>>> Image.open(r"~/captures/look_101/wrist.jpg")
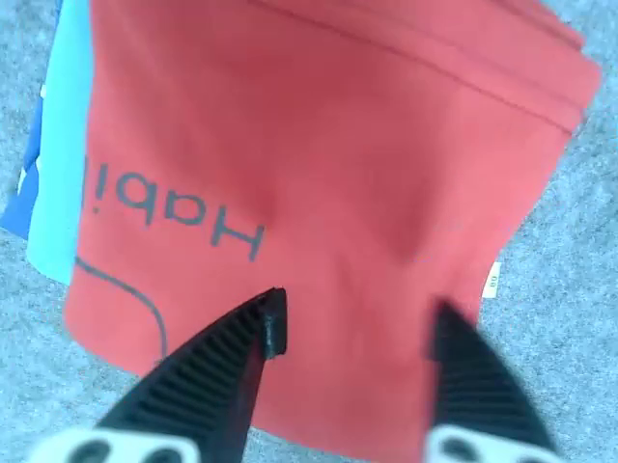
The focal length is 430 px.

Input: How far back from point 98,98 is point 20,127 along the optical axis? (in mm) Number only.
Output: 35
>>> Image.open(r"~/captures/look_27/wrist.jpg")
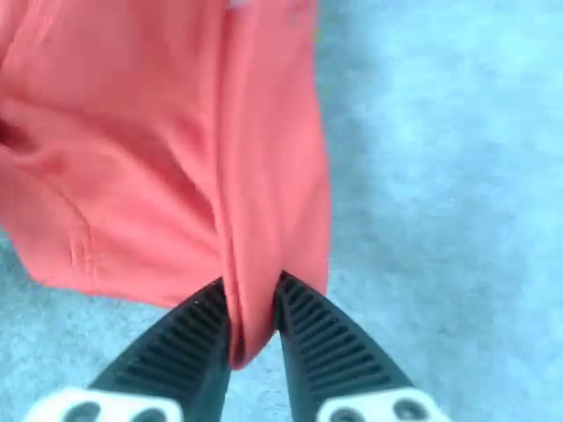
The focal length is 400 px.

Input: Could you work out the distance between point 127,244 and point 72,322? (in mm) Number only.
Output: 70
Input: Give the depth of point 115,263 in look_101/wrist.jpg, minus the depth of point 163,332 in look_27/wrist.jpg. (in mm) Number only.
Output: 74
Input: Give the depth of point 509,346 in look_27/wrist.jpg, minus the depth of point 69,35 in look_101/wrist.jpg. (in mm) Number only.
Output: 117
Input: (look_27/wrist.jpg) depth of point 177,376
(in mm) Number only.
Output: 86
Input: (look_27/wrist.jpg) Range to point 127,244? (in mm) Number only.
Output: 191
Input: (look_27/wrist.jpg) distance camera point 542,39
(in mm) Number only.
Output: 223
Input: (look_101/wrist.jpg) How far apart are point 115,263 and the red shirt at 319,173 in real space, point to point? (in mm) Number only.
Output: 86
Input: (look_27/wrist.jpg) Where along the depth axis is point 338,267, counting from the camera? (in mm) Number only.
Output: 236
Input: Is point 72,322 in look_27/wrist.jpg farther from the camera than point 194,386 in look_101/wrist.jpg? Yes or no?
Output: yes
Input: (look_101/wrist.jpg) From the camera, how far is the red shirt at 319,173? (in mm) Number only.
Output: 158
